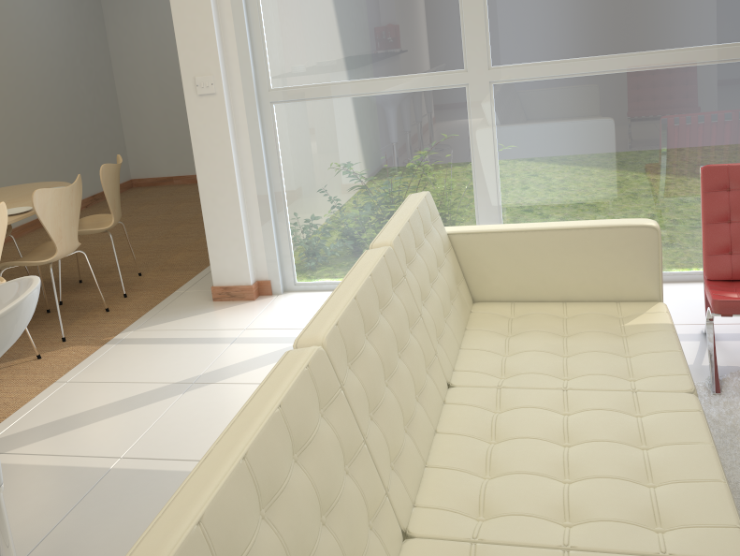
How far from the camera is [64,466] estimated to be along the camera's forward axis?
3345 mm

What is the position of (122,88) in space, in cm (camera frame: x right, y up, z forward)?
(-289, 220, 941)

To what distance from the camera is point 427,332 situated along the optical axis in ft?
8.57

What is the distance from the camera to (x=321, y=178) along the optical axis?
4.97 metres

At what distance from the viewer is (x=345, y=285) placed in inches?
87.5

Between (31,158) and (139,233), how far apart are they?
1575 mm

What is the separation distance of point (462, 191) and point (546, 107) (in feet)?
2.19

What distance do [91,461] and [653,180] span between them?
3.20m

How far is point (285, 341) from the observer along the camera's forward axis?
4426 mm

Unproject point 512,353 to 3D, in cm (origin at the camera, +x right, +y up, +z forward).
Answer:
(49, -26, 292)

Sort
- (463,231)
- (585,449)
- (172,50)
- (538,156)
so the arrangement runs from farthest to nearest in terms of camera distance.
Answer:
1. (172,50)
2. (538,156)
3. (463,231)
4. (585,449)

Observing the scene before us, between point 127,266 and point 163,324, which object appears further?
point 127,266

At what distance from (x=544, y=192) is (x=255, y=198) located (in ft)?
5.62

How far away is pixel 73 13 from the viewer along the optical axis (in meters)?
8.60

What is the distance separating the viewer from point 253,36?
188 inches

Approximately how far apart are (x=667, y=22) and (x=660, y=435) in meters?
2.77

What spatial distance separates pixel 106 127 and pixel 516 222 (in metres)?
6.02

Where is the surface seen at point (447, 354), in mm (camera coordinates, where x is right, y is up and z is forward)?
(255, -249, 2772)

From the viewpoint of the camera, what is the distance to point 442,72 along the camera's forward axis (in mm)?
4613

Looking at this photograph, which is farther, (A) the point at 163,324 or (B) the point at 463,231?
(A) the point at 163,324

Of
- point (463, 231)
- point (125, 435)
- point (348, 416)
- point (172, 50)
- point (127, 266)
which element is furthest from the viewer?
point (172, 50)

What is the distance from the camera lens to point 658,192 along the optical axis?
180 inches

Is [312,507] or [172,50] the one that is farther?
[172,50]
